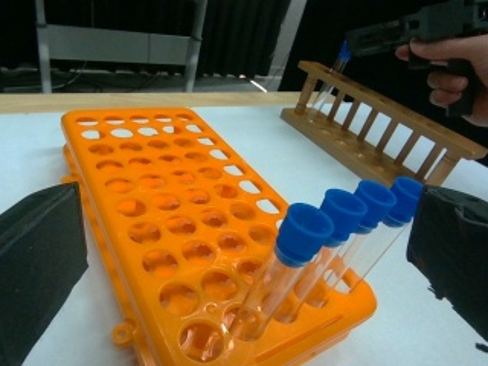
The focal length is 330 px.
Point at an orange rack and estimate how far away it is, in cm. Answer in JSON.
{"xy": [185, 209], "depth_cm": 20.6}
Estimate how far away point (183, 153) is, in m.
0.262
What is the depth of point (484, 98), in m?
0.340
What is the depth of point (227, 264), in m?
0.177
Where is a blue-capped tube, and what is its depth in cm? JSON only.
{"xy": [305, 231], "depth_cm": 10.6}
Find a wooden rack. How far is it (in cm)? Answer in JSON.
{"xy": [363, 156], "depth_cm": 41.5}
